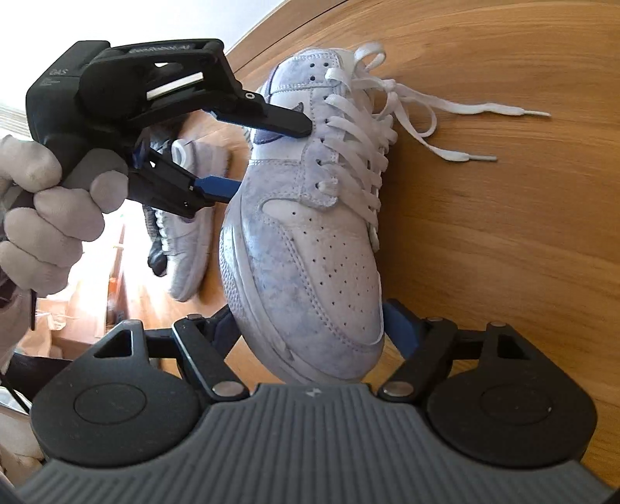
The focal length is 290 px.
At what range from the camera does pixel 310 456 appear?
0.134ft

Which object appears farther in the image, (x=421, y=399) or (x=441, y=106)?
(x=441, y=106)

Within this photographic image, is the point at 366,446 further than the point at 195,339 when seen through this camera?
No

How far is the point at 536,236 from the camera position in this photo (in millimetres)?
136

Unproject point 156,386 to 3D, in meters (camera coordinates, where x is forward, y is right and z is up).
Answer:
(0.054, -0.036, -0.029)

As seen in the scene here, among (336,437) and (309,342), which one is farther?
(309,342)

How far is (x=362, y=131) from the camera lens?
149mm

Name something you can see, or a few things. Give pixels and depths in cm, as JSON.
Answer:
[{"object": "wooden floor", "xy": [504, 232], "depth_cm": 15.2}]

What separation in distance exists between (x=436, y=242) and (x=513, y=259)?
5.5cm

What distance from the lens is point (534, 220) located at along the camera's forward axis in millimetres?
137

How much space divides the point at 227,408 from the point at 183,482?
20 mm

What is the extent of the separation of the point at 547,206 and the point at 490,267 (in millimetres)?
55

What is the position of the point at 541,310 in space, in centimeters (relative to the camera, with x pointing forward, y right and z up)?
(12.7, 13.0, -2.9)

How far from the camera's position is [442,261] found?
7.02 inches

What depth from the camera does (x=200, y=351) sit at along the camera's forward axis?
7.7 cm

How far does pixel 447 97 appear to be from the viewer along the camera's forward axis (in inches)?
7.22

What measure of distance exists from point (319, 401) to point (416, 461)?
2.4 cm

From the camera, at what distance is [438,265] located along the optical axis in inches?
7.08
